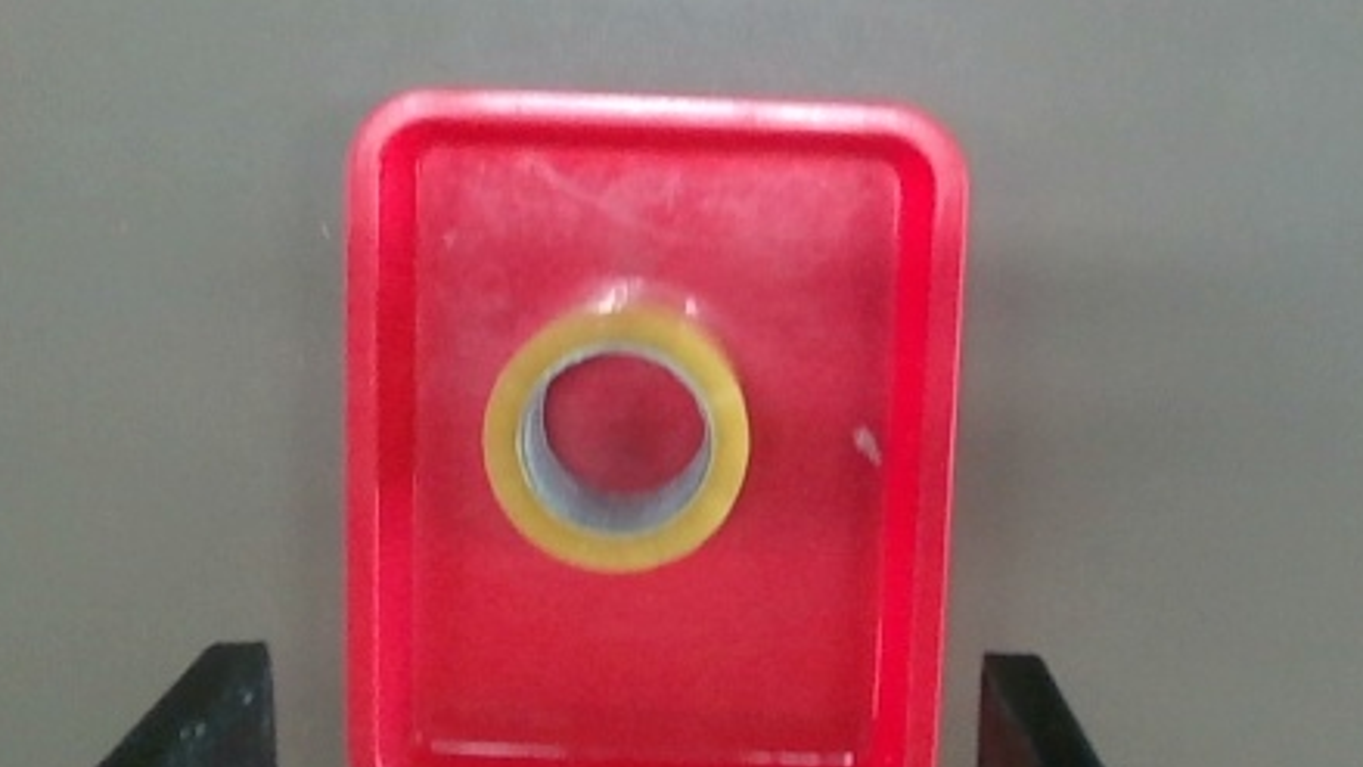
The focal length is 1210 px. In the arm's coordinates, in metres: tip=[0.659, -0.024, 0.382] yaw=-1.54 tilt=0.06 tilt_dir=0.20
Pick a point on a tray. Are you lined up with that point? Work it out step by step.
Tray: at (436, 709)
Spot straight below the gripper: (690, 338)
Offset right in the picture ≈ -0.125 m
Offset up in the picture ≈ -0.182 m
Picture right, in the arm's axes = (cos(yaw), sin(yaw)) = (cos(-1.54), sin(-1.54)) = (0.031, -1.000)
Picture up, in the arm's axes = (-sin(yaw), cos(yaw)) = (1.000, 0.031)
Move = offset right · picture right + offset up · picture up = -0.125 · (0.031, -1.000) + (-0.182) · (1.000, 0.031) = (-0.186, 0.119) m
Target = tip + move = (0.659, -0.024) + (-0.186, 0.119) = (0.473, 0.095) m
Distance to move = √((-0.186)² + 0.119²) = 0.221 m
Lined up (within 0.02 m)? 0.221 ≥ 0.02, so no
